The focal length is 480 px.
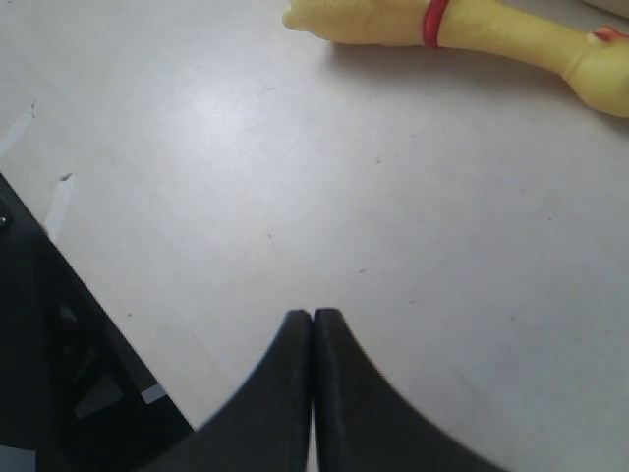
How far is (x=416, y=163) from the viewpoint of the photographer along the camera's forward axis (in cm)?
35.2

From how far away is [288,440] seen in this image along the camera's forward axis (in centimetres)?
6.6

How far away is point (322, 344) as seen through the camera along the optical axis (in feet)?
0.316

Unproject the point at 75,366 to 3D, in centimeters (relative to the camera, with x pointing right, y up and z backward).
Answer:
(-26.1, -16.6, -53.9)

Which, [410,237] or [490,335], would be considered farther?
[410,237]

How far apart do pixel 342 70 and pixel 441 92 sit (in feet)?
0.278

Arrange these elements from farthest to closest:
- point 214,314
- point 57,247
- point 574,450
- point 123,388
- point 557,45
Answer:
point 123,388 → point 57,247 → point 214,314 → point 557,45 → point 574,450

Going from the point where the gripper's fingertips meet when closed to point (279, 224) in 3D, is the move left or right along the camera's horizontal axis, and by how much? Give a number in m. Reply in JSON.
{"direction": "left", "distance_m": 0.025}

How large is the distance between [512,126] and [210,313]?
0.258 metres

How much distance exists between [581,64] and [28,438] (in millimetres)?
493

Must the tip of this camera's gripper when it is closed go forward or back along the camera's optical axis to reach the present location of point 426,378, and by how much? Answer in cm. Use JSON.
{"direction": "forward", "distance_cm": 18.7}

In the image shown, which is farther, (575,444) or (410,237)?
(410,237)

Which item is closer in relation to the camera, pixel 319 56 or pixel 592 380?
pixel 592 380

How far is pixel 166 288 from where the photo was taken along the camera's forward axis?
392 mm

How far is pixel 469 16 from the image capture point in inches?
12.41

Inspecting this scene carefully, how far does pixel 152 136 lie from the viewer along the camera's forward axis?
1.462 ft

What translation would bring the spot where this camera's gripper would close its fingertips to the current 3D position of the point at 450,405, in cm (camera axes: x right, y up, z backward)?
(8.5, -8.4, -17.8)

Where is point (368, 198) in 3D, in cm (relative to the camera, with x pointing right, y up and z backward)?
(4.1, 1.3, -35.7)

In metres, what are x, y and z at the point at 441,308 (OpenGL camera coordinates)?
(0.084, -0.060, -0.316)

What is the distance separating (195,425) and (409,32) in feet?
1.033

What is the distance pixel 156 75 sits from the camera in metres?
0.467

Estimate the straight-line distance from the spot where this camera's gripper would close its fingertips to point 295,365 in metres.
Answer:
0.032

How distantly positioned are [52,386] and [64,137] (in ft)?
0.781

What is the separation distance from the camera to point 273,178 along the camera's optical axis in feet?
1.276

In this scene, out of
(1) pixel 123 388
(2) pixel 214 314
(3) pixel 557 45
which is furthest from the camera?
(1) pixel 123 388

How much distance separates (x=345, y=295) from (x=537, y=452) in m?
0.145

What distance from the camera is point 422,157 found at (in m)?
0.352
